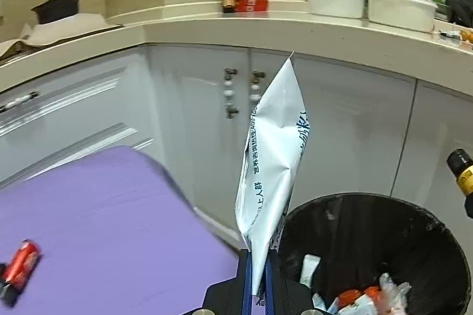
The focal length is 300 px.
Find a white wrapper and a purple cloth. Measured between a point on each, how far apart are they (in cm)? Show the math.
White wrapper: pixel (278, 132), depth: about 14.5 cm
Purple cloth: pixel (131, 258), depth: about 25.5 cm
Offset in the image plane: about 16.0 cm
Depth offset = 25.5 - 14.5 = 11.0 cm
Distance = sqrt(offset in the image plane^2 + depth offset^2) = sqrt(16.0^2 + 11.0^2) = 19.4 cm
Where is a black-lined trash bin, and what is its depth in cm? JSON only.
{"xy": [364, 237], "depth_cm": 46.2}
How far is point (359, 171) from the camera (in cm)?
54.9
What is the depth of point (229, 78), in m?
0.616
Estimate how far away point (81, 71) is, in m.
0.652
